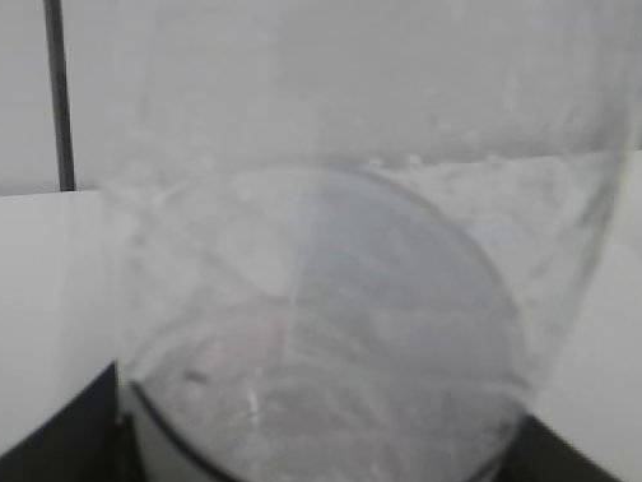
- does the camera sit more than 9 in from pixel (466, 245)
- Yes
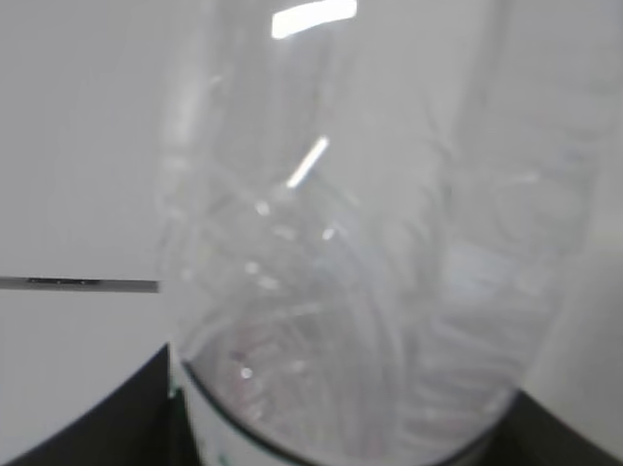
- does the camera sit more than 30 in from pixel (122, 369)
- No
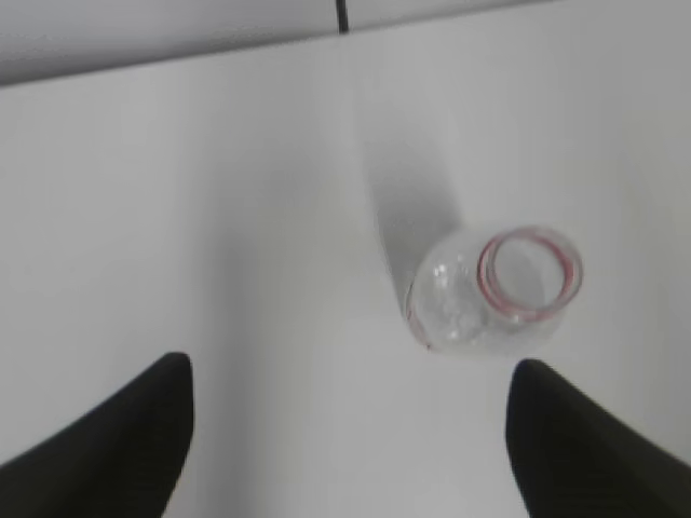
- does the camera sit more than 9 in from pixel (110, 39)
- Yes
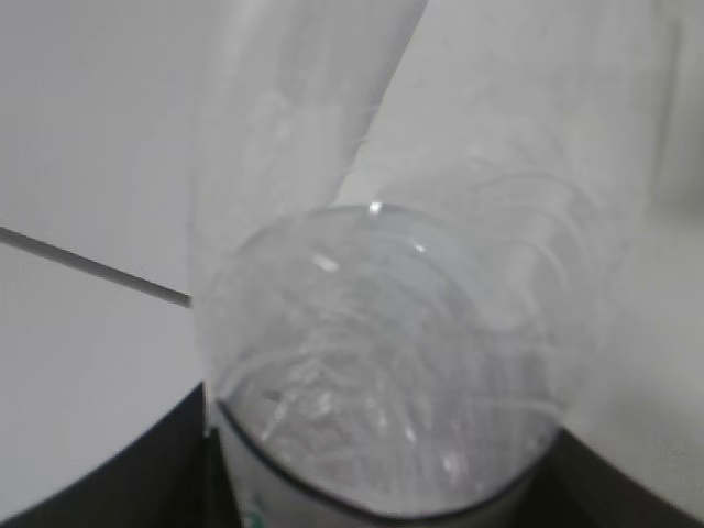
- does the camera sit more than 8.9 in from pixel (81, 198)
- Yes
